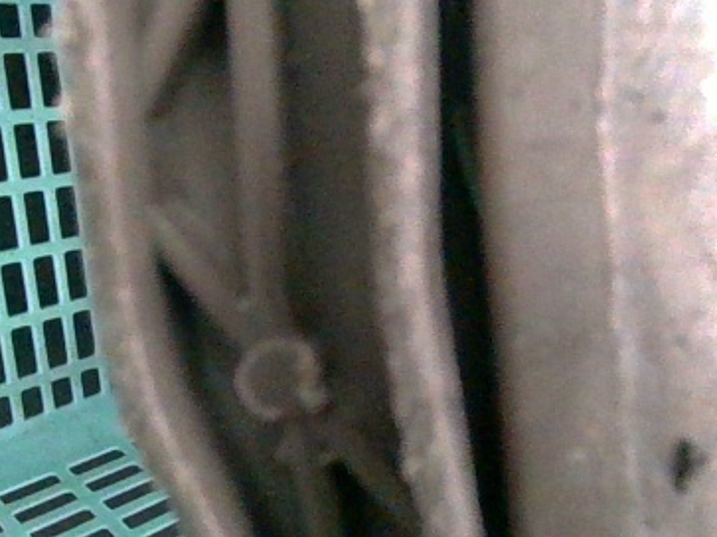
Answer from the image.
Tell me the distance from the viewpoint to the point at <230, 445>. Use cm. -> Its depth is about 8.3cm.
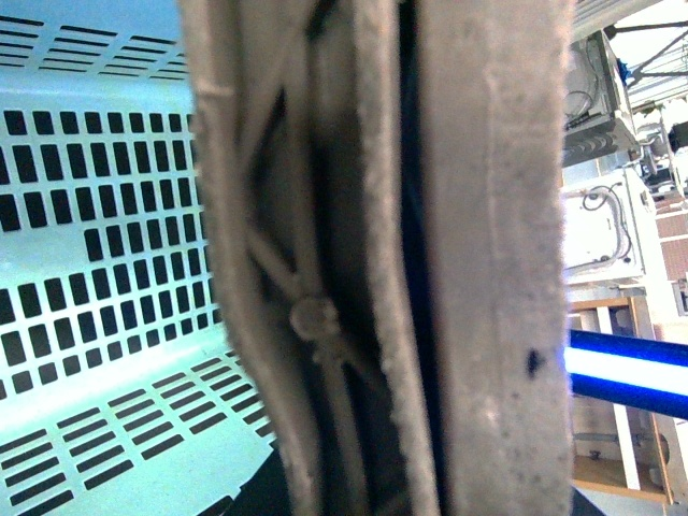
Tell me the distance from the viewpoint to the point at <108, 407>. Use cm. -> Its depth is about 29.0cm.
